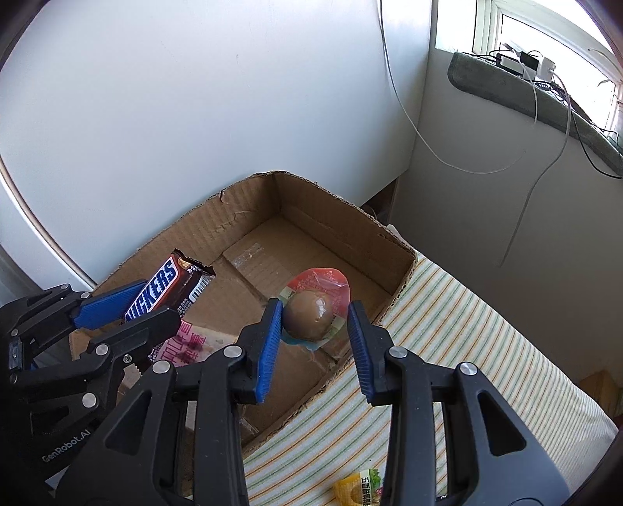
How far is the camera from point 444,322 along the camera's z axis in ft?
0.591

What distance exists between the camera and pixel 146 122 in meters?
0.129

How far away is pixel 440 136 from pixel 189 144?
1.571ft

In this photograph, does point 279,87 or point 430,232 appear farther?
point 430,232

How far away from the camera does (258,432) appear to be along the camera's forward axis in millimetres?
130

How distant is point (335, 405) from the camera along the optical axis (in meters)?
0.147

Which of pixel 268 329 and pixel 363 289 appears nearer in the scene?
pixel 268 329

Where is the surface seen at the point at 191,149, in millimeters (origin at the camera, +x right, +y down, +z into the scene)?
(-102, -82, 173)

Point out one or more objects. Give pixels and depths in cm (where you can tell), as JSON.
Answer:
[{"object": "striped tablecloth", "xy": [467, 331], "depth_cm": 17.2}, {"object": "yellow snack packet", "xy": [358, 491]}, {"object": "box", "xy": [323, 218], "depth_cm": 21.7}]

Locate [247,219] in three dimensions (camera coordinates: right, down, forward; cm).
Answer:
(-6.7, -2.7, 23.9)

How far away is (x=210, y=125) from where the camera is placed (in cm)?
17.3

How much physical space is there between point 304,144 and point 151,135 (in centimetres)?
17.4

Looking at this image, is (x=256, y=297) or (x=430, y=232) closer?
(x=256, y=297)

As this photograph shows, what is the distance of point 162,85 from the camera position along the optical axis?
121 millimetres

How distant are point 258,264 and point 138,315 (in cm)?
12.9

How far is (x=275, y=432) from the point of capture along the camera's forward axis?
0.295 ft

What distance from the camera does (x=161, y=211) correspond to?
182mm

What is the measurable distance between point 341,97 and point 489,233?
1.446 ft
